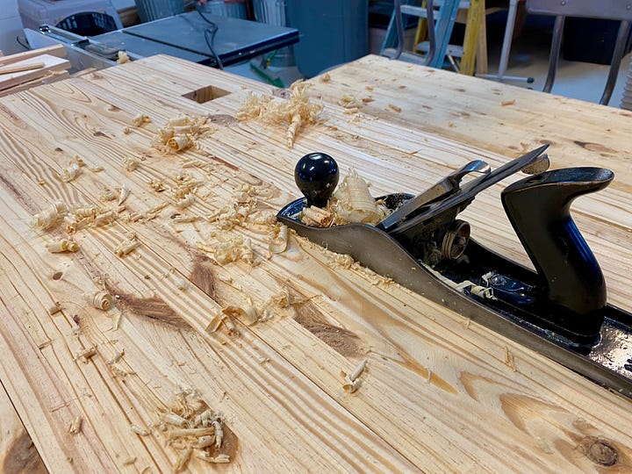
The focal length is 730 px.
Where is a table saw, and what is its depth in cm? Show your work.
Pixel: (172, 40)
Opposite edges: (30, 43), (296, 35)
Size in pixels = √((296 − 30)² + (43 − 35)²) = 266 px
Real size ≈ 95.0 cm
Depth = focal length × real size ÷ size in pixels = 730 × 95.0 ÷ 266 = 260.7 cm
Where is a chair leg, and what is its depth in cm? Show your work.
Pixel: (615, 61)
Opposite edges: (604, 104), (627, 21)
Size in pixels = √((627 − 604)² + (104 − 21)²) = 86 px
Real size ≈ 25.0 cm
Depth = focal length × real size ÷ size in pixels = 730 × 25.0 ÷ 86 = 212.2 cm
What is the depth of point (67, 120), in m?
1.84
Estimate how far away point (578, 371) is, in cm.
113.6
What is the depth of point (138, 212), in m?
1.47
